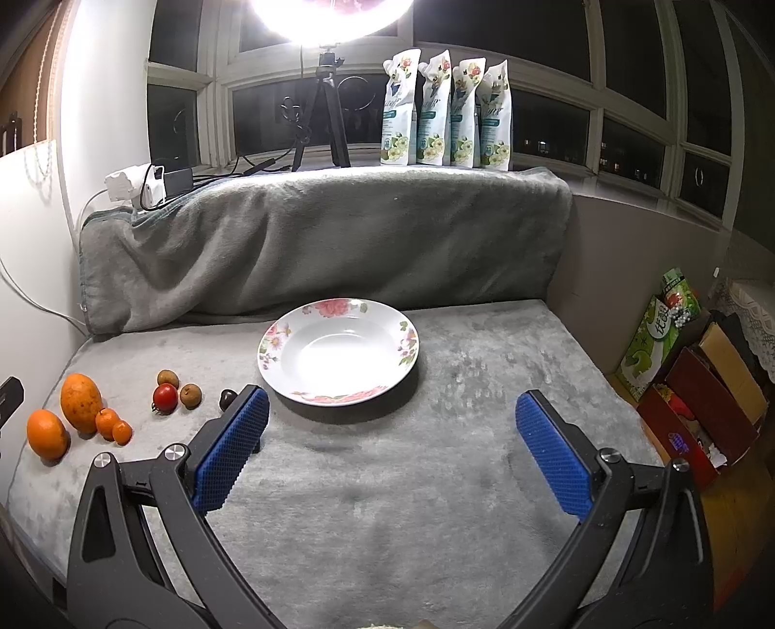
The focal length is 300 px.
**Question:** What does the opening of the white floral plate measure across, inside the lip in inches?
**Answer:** approximately 6.5 inches

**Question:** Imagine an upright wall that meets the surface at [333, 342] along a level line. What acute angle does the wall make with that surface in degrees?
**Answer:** approximately 82 degrees

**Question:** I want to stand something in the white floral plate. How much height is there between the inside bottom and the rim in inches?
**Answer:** approximately 1.0 inches

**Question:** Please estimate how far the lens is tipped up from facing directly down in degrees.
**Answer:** approximately 56 degrees

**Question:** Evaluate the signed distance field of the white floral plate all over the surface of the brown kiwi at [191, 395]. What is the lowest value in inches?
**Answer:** approximately 3.1 inches

